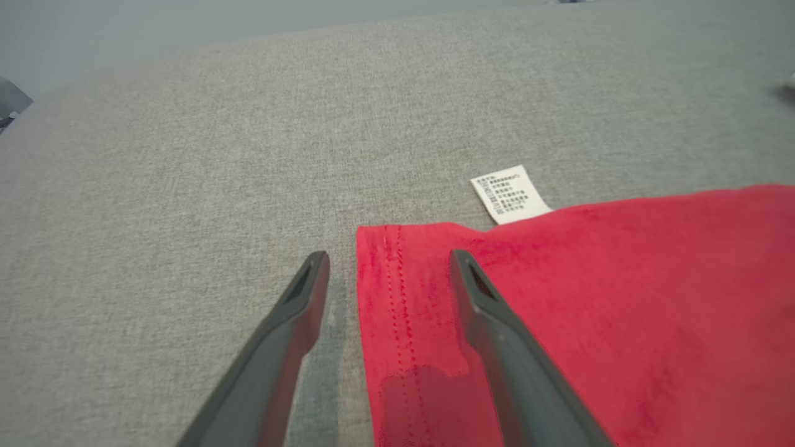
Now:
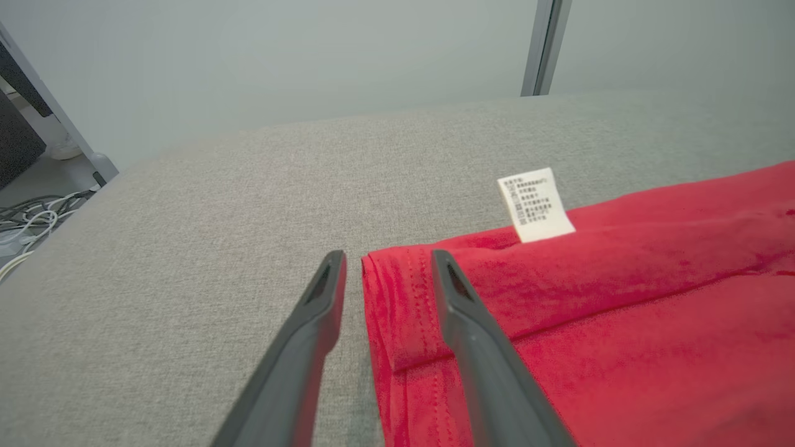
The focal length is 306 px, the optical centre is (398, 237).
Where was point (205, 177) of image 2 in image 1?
[106, 166]
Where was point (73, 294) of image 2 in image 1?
out of view
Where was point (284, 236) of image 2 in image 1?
[249, 323]
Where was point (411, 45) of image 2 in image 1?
out of view
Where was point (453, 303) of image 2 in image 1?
on the gripper
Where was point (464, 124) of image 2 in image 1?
[519, 67]
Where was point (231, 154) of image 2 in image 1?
[146, 115]
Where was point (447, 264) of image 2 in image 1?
on the gripper
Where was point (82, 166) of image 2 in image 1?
out of view
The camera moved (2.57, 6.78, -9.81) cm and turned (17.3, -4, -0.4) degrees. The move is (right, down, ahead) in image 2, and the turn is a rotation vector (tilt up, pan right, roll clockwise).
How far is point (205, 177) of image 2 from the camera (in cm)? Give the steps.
In image 1: (106, 166)
Lens distortion: too large to triangulate
Depth by eye ≈ 28.3 cm
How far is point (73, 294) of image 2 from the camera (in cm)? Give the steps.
In image 1: out of view, so can't triangulate
Depth by eye ≈ 19.3 cm
